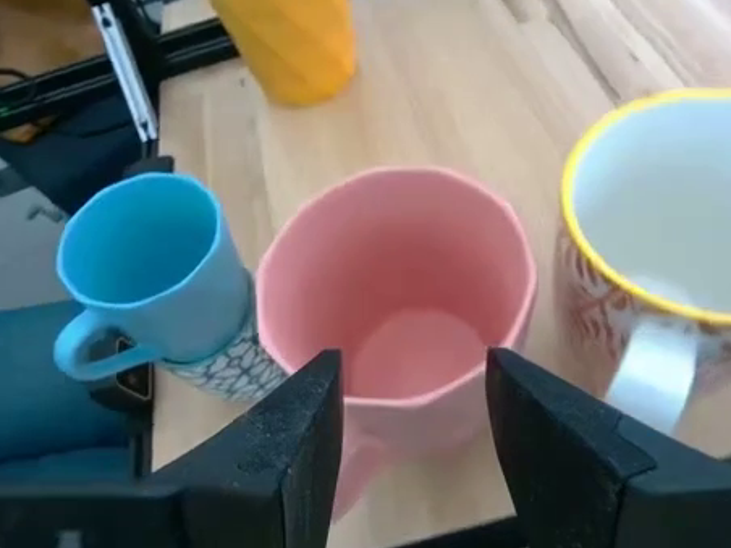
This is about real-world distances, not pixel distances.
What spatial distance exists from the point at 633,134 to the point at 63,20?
4.197 feet

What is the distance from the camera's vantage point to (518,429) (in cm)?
8.7

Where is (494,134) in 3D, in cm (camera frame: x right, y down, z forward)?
(7.8, -8.4, 31.8)

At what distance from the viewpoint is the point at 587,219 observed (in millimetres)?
167

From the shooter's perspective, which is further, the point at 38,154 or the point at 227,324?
the point at 38,154

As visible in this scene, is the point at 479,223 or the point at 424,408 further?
the point at 479,223

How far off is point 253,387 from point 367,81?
231 millimetres

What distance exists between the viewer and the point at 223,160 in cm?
56.8

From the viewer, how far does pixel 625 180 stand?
0.17 meters

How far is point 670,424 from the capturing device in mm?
135

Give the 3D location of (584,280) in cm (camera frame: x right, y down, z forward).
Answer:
(6.5, 0.2, 15.6)

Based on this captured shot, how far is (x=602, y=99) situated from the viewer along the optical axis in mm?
512

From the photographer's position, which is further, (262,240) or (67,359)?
(262,240)

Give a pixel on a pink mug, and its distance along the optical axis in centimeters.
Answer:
(400, 299), 24.2 centimeters

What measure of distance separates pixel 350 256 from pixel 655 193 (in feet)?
0.36

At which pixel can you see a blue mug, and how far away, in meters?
(149, 249), 0.326 meters

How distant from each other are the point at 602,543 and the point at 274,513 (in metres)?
0.04

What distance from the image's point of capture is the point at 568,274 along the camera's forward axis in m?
0.17

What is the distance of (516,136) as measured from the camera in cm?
31.4
